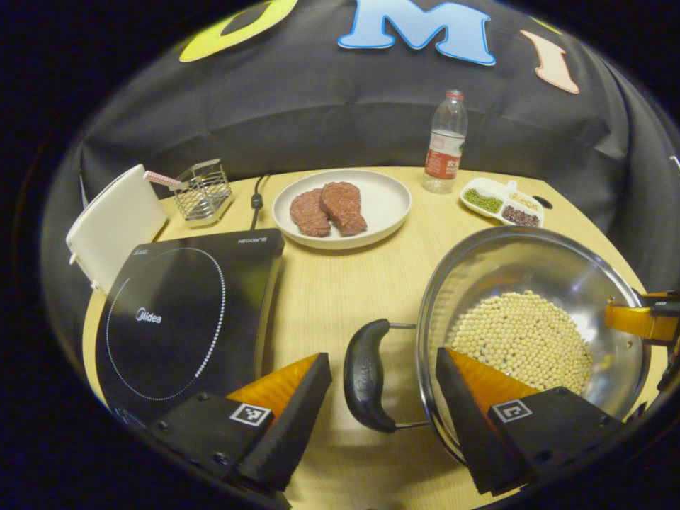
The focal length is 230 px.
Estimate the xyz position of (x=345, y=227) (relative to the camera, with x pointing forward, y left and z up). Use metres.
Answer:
(0.285, -0.006, 0.040)

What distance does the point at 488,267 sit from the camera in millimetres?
181

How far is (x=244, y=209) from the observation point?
389 mm

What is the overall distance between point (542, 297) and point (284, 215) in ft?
1.199

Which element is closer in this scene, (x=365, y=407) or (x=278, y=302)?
(x=365, y=407)

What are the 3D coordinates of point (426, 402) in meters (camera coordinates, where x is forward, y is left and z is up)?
(0.085, -0.040, -0.086)

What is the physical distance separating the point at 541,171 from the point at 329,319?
2.203 feet

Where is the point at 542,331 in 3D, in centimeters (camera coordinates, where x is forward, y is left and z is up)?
(14.4, -19.6, -8.8)

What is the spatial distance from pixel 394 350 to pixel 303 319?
0.307 ft

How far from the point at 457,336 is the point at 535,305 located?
0.344ft

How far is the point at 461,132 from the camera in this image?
0.271m

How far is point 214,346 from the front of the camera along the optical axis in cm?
14.5

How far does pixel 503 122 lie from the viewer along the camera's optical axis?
1.039ft

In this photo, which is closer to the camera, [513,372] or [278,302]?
[513,372]

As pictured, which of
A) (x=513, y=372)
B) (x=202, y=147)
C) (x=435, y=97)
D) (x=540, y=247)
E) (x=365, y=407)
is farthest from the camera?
(x=202, y=147)

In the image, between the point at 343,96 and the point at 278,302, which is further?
the point at 343,96

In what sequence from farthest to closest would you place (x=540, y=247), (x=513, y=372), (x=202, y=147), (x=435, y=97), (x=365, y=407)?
1. (x=202, y=147)
2. (x=435, y=97)
3. (x=540, y=247)
4. (x=513, y=372)
5. (x=365, y=407)

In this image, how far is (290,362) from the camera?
18.1cm

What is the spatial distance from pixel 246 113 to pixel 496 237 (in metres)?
0.504

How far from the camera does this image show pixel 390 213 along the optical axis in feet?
1.038

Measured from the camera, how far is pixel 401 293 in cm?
22.7

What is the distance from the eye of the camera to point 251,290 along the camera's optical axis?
187mm

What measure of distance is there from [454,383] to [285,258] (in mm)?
240
